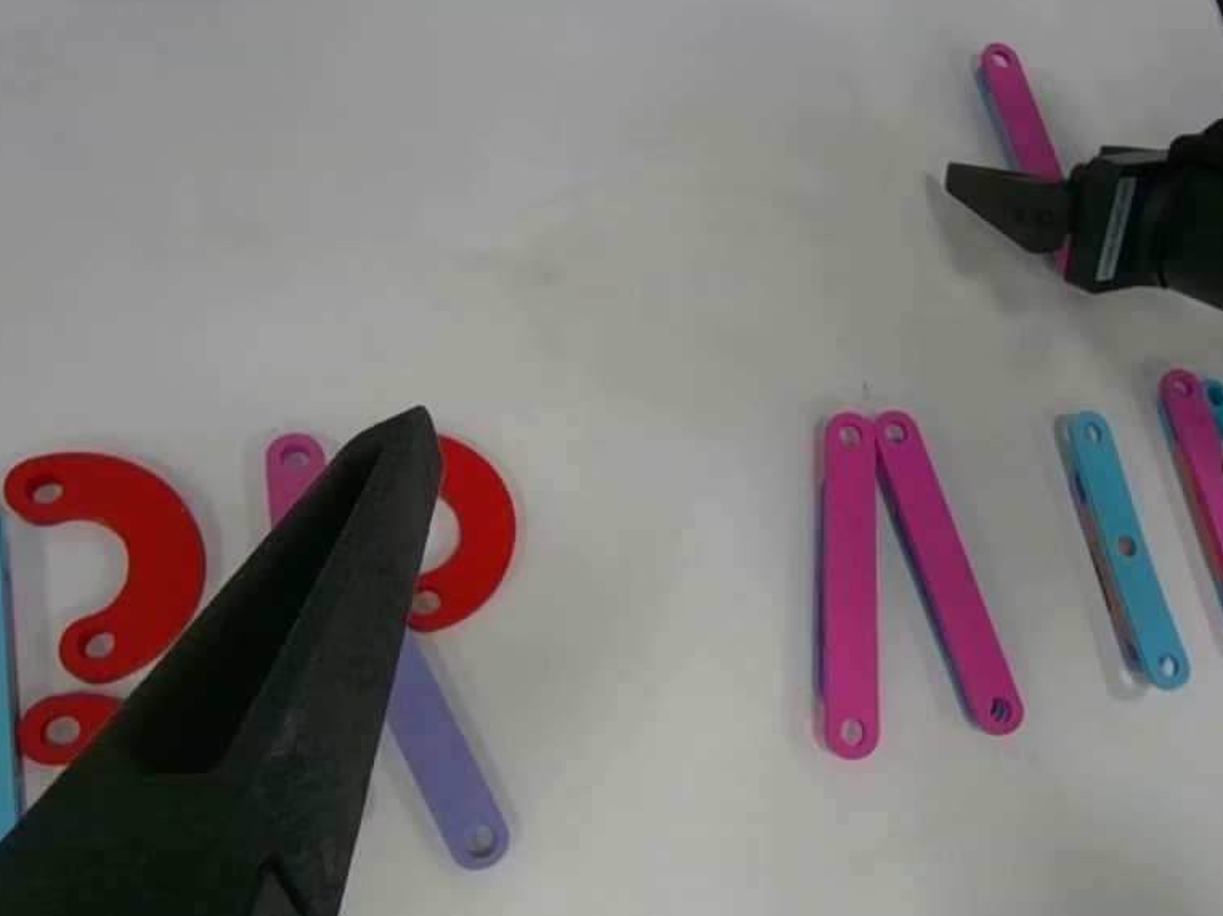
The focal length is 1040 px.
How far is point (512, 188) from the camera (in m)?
0.40
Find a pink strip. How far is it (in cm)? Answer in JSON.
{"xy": [954, 597], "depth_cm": 38.9}
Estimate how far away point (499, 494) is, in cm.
35.1
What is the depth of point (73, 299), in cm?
33.4
